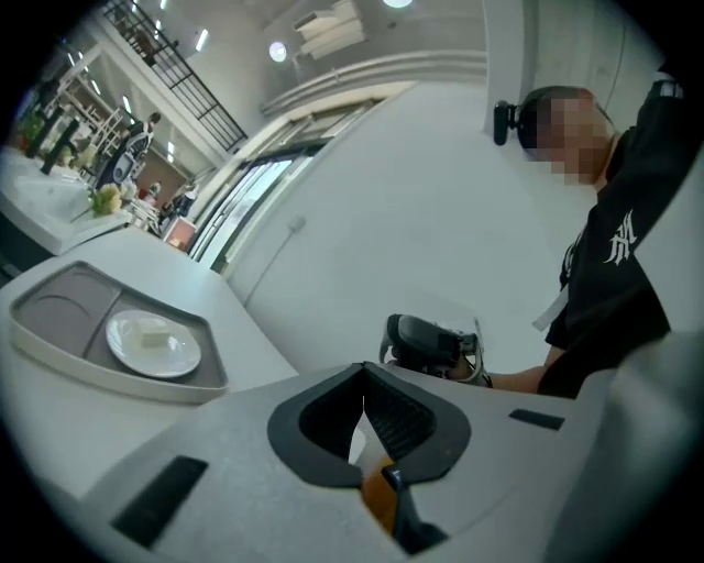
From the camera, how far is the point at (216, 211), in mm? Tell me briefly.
Measured from the camera, the point at (216, 211) is 2308 mm away.
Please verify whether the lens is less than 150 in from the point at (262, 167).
Yes.
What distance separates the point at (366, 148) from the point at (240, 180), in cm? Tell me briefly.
The point at (240, 180) lies at a distance from the point at (366, 148) of about 289.7 cm.
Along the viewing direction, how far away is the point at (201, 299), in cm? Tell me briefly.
In camera coordinates, the point at (201, 299) has a depth of 44.1 cm.
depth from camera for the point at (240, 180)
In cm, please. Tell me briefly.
Relative to the camera, the point at (240, 180) sits at a depth of 253.0 cm.
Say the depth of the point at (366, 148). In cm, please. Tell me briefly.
The point at (366, 148) is at a depth of 100.9 cm.
